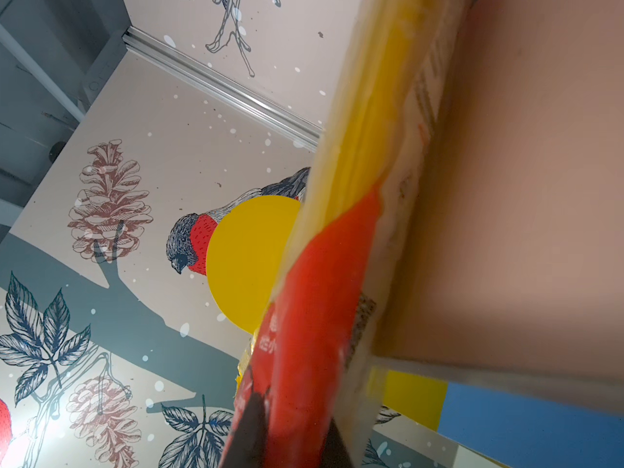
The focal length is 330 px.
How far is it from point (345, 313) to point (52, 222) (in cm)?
76.0

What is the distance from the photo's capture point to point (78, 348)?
59.2 centimetres

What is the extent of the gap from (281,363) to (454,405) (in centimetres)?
48.3

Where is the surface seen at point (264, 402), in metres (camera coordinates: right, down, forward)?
(-0.011, 0.035, 0.074)

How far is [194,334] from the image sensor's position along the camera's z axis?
0.64 m

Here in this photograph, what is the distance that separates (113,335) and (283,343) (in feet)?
2.22

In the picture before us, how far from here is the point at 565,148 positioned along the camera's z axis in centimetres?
7.5

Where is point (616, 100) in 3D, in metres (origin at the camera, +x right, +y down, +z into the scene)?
(0.059, -0.025, 0.068)

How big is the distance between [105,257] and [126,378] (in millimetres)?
223

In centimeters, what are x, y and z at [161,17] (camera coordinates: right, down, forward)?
(-30.1, -40.2, 61.5)

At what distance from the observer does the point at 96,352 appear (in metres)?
0.60

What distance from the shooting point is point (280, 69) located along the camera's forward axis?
606 millimetres

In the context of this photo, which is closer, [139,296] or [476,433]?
[476,433]

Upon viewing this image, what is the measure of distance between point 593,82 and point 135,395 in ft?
2.39

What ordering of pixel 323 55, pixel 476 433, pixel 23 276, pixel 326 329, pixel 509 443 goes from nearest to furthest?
1. pixel 326 329
2. pixel 509 443
3. pixel 476 433
4. pixel 323 55
5. pixel 23 276

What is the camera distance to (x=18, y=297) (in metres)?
0.58

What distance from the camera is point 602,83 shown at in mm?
73

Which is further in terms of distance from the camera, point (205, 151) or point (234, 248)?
point (205, 151)

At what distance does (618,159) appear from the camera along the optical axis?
6.4cm

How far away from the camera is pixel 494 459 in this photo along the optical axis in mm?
380

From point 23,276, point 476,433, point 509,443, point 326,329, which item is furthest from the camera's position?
point 23,276

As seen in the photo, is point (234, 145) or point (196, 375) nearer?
point (196, 375)

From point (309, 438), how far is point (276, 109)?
2.311 feet
